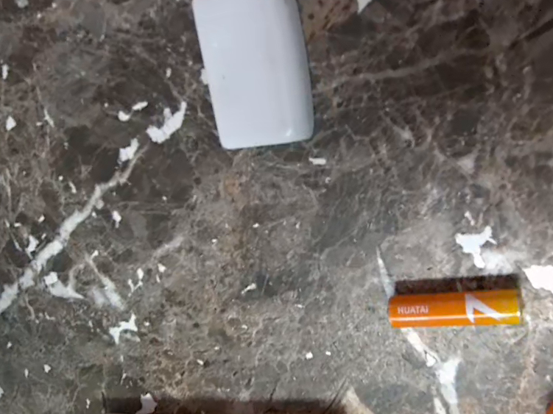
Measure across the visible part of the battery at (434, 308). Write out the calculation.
Physical size ≈ 4.1 cm
Edges: (388, 310), (519, 306)
Size in the image = sqrt((519 - 388)^2 + (310 - 306)^2) = 131 px
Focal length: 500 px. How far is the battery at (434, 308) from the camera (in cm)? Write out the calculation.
Distance from the camera = focal length * physical size / size in the image = 500 * 4.1 / 131 = 15.6 cm
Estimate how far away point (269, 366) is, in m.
0.203
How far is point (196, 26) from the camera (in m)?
0.171
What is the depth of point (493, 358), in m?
0.170
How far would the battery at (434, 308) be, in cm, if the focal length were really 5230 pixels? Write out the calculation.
Distance from the camera = focal length * physical size / size in the image = 5230 * 4.1 / 131 = 163.7 cm
